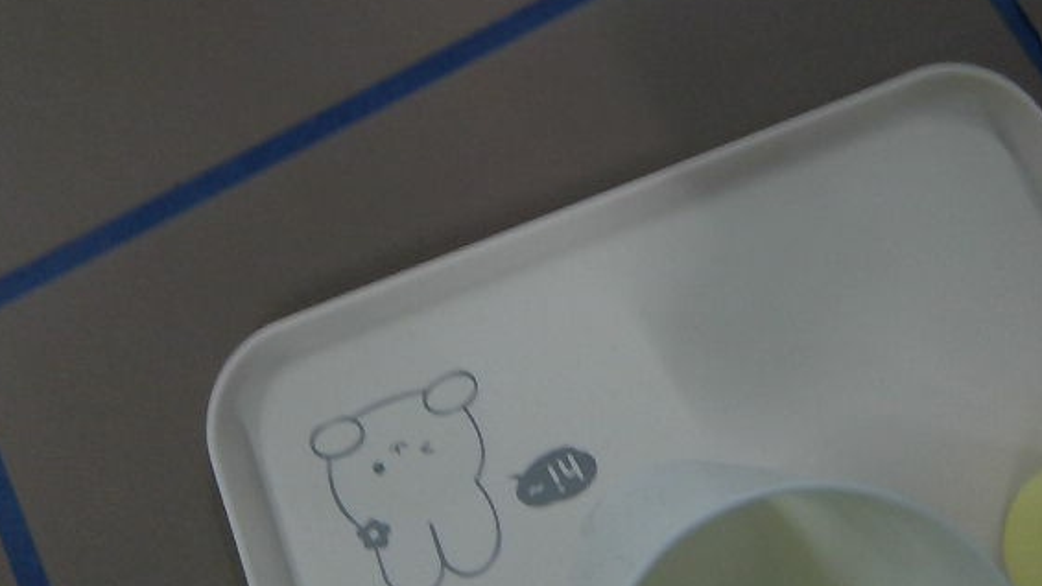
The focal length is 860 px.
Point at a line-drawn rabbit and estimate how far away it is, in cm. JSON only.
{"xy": [399, 487], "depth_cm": 28.9}
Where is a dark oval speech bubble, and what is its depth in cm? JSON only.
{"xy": [556, 474], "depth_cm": 28.9}
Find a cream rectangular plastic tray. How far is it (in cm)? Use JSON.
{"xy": [814, 284], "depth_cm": 30.0}
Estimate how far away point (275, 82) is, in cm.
32.1
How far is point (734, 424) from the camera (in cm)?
29.1
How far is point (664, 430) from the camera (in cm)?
29.1
